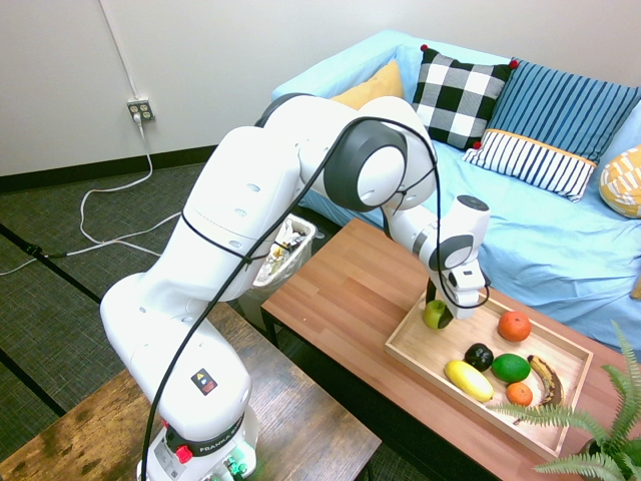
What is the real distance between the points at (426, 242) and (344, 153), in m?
0.404
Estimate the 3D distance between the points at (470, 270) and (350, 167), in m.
0.539
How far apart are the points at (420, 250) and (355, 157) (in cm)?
41.4
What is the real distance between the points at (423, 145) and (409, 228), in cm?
28.6
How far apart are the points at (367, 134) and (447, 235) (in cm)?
39.8
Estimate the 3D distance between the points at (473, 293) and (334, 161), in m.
0.556
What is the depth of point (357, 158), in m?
0.409
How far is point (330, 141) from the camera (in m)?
0.430
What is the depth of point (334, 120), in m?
0.442
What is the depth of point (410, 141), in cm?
51.4
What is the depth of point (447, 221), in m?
0.769
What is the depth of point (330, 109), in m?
0.458
